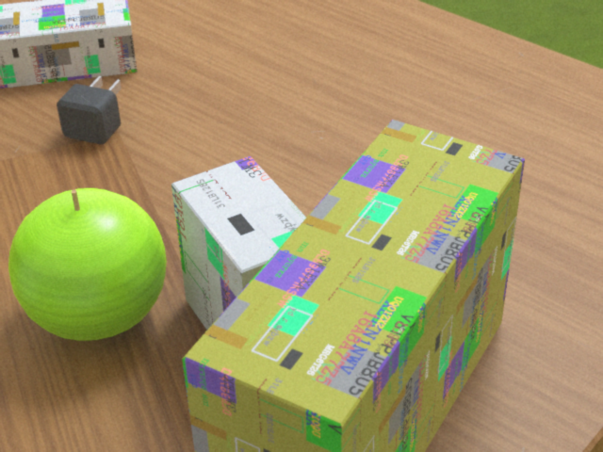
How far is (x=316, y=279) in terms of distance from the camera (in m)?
0.393

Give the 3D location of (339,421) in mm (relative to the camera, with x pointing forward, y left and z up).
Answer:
(341, -12, -63)

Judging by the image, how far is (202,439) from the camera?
389mm

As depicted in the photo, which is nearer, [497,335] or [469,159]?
[469,159]

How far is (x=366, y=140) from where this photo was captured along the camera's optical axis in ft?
2.064

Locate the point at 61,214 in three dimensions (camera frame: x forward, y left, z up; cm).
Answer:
(47.6, 10.7, 0.5)

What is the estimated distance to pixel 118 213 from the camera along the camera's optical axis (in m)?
0.481

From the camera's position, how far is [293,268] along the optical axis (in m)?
0.397

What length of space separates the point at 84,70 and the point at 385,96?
0.194 meters

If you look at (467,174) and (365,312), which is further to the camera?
(467,174)

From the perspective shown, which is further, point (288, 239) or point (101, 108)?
point (101, 108)

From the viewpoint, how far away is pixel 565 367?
1.606 feet

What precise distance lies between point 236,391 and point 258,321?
0.094ft

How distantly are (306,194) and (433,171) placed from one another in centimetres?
15.9

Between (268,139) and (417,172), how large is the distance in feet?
0.673

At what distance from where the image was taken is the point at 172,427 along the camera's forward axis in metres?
0.467

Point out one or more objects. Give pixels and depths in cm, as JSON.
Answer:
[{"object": "charger", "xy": [89, 112], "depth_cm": 61.4}]

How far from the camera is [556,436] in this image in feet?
1.507
